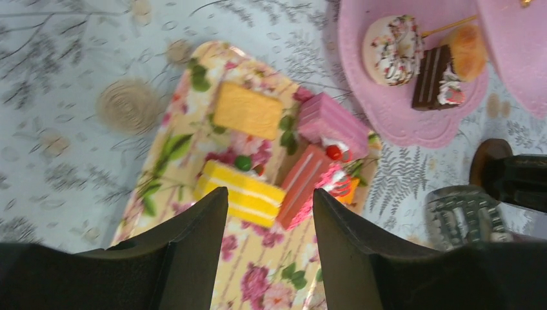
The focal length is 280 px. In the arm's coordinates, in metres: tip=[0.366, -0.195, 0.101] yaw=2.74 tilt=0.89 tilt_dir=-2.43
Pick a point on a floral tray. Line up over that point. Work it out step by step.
Floral tray: at (268, 274)
Spot straight below the gripper: (231, 175)
Error right in the picture ≈ 0.045 m
Error up in the picture ≈ -0.101 m
Picture right, in the arm's axes = (cos(yaw), sin(yaw)) = (cos(2.74), sin(2.74)) = (-0.920, 0.391)
Picture up, in the arm's axes = (-sin(yaw), cos(yaw)) = (-0.391, -0.920)
Move = error right * picture right + error up * picture up = 0.045 * (-0.920, 0.391) + (-0.101) * (-0.391, -0.920) = (-0.002, 0.111) m
Goal = tip + move = (0.366, -0.195) + (-0.002, 0.111) = (0.364, -0.084) m
Length of the move = sqrt((-0.002)^2 + 0.111^2) = 0.111 m
Already lined up (within 0.02 m)? 0.111 >= 0.02, so no
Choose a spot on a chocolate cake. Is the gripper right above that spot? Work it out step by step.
Chocolate cake: at (437, 92)
Spot straight below the gripper: (231, 175)
Error right in the picture ≈ 0.239 m
Error up in the picture ≈ 0.075 m
Picture right, in the arm's axes = (cos(yaw), sin(yaw)) = (cos(2.74), sin(2.74)) = (-0.920, 0.391)
Picture up, in the arm's axes = (-sin(yaw), cos(yaw)) = (-0.391, -0.920)
Move = error right * picture right + error up * picture up = 0.239 * (-0.920, 0.391) + 0.075 * (-0.391, -0.920) = (-0.249, 0.024) m
Goal = tip + move = (0.366, -0.195) + (-0.249, 0.024) = (0.117, -0.171) m
Length of the move = sqrt((-0.249)^2 + 0.024^2) = 0.250 m
Lined up (within 0.02 m)? 0.250 >= 0.02, so no
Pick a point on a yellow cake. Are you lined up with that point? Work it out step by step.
Yellow cake: at (255, 197)
Spot straight below the gripper: (231, 175)
Error right in the picture ≈ 0.020 m
Error up in the picture ≈ -0.018 m
Picture right, in the arm's axes = (cos(yaw), sin(yaw)) = (cos(2.74), sin(2.74)) = (-0.920, 0.391)
Picture up, in the arm's axes = (-sin(yaw), cos(yaw)) = (-0.391, -0.920)
Move = error right * picture right + error up * picture up = 0.020 * (-0.920, 0.391) + (-0.018) * (-0.391, -0.920) = (-0.011, 0.024) m
Goal = tip + move = (0.366, -0.195) + (-0.011, 0.024) = (0.355, -0.171) m
Length of the move = sqrt((-0.011)^2 + 0.024^2) = 0.026 m
Lined up (within 0.02 m)? 0.026 >= 0.02, so no
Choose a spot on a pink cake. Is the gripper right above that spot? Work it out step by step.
Pink cake: at (327, 122)
Spot straight below the gripper: (231, 175)
Error right in the picture ≈ 0.081 m
Error up in the picture ≈ 0.040 m
Picture right, in the arm's axes = (cos(yaw), sin(yaw)) = (cos(2.74), sin(2.74)) = (-0.920, 0.391)
Picture up, in the arm's axes = (-sin(yaw), cos(yaw)) = (-0.391, -0.920)
Move = error right * picture right + error up * picture up = 0.081 * (-0.920, 0.391) + 0.040 * (-0.391, -0.920) = (-0.090, -0.005) m
Goal = tip + move = (0.366, -0.195) + (-0.090, -0.005) = (0.276, -0.200) m
Length of the move = sqrt((-0.090)^2 + (-0.005)^2) = 0.090 m
Lined up (within 0.02 m)? 0.090 >= 0.02, so no
